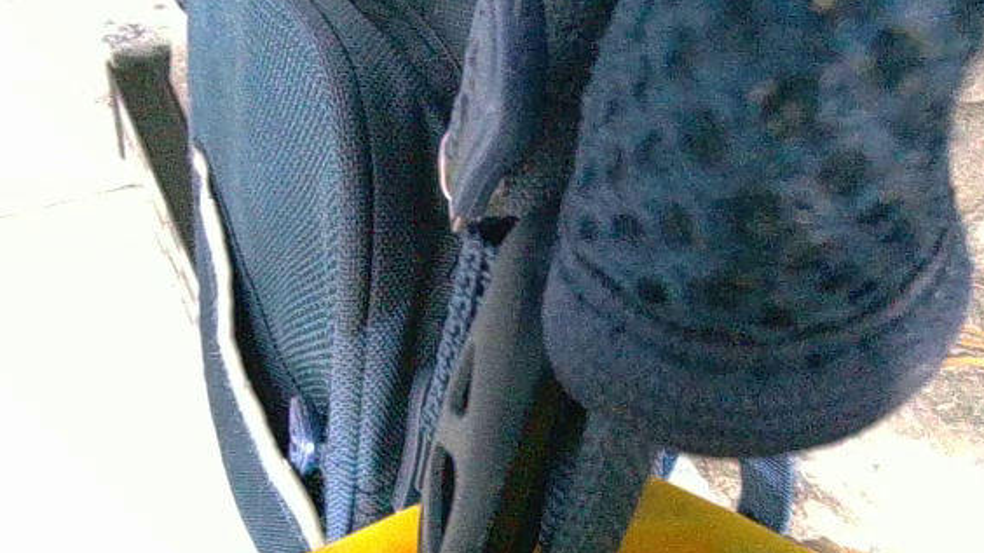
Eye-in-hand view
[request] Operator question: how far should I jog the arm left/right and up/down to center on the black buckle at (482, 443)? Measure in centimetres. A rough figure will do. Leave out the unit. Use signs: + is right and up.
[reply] [-1, +3]
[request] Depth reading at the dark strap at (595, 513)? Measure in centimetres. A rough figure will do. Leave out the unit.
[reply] 5
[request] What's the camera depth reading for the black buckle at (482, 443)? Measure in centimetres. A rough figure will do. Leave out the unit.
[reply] 6
